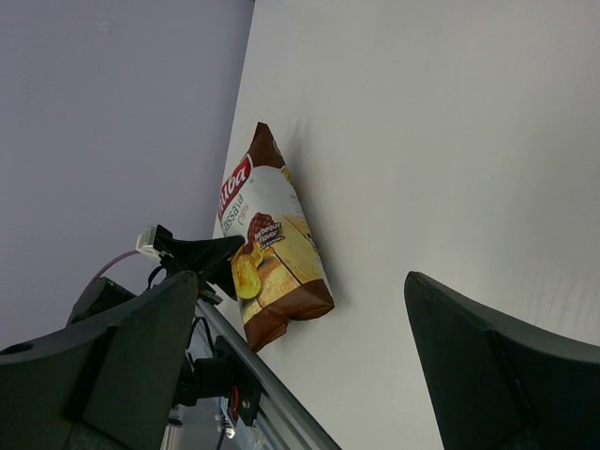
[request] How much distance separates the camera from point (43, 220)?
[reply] It's about 71.3 centimetres away.
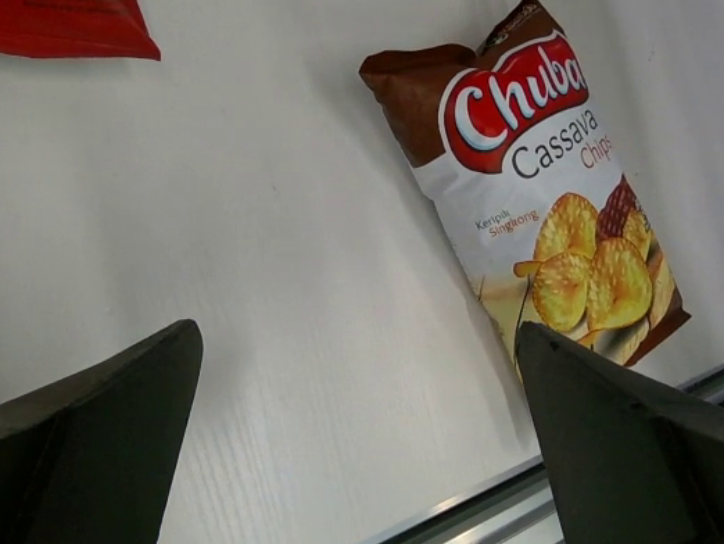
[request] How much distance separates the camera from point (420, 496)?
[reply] It's about 33.6 centimetres away.
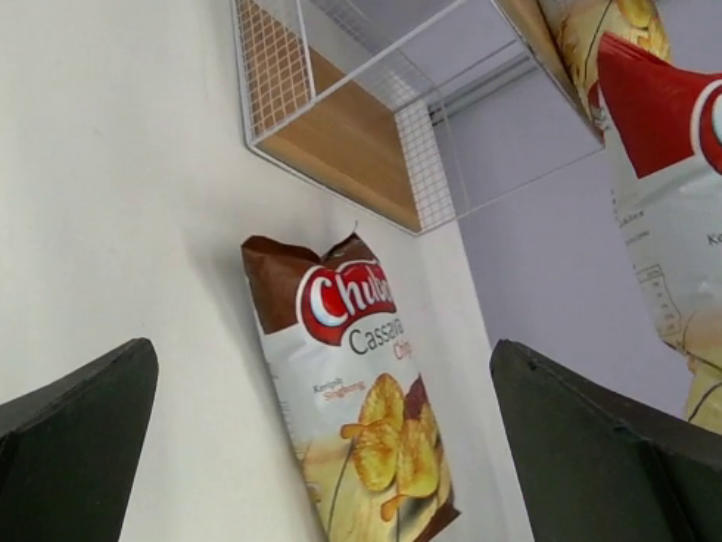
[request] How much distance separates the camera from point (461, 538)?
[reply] It's about 57.9 centimetres away.
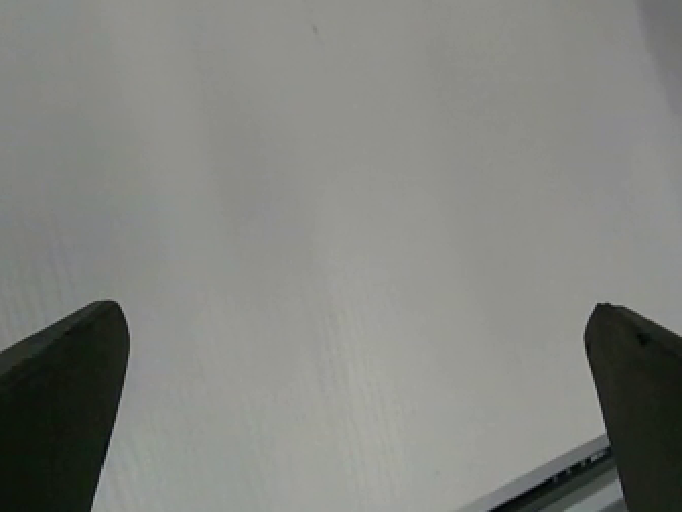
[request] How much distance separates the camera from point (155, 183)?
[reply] It's about 28.5 centimetres away.
